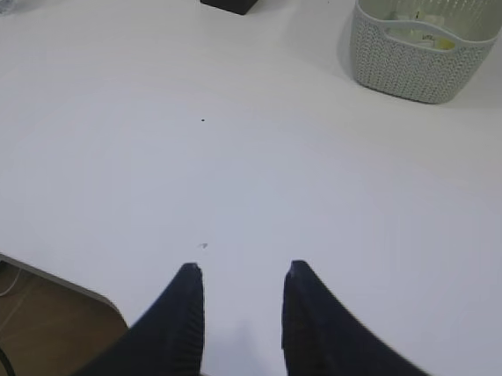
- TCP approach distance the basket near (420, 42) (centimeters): 36
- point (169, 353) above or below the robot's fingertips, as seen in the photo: below
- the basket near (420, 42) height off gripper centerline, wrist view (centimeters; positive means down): -2
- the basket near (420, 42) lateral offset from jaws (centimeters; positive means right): 19
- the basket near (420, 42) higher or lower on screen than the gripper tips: higher
